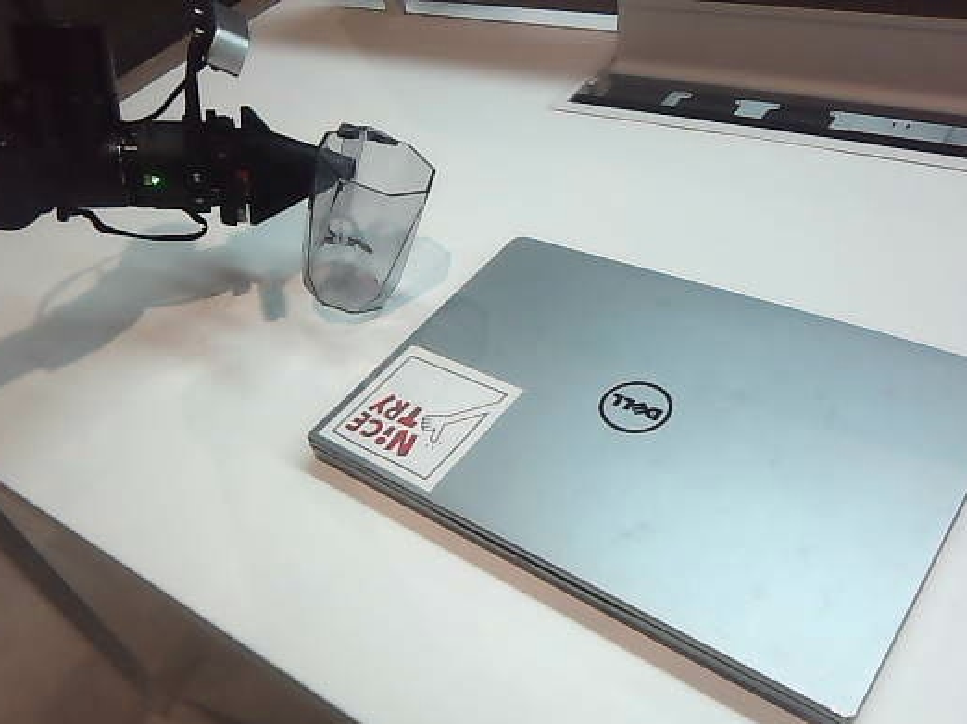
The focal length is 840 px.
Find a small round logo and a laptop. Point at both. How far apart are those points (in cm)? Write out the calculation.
Small round logo: at (638, 406), depth ≈ 47.5 cm
Laptop: at (741, 473), depth ≈ 43.1 cm
Offset across the image ≈ 5.5 cm
Depth offset = 47.5 − 43.1 = 4.4 cm
Straight-line distance = √(offset across the image² + depth offset²) = √(5.5² + 4.4²) = 7.0 cm
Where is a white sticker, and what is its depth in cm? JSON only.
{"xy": [428, 406], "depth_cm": 50.9}
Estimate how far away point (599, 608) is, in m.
0.412
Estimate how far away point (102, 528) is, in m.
0.519
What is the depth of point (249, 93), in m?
0.927
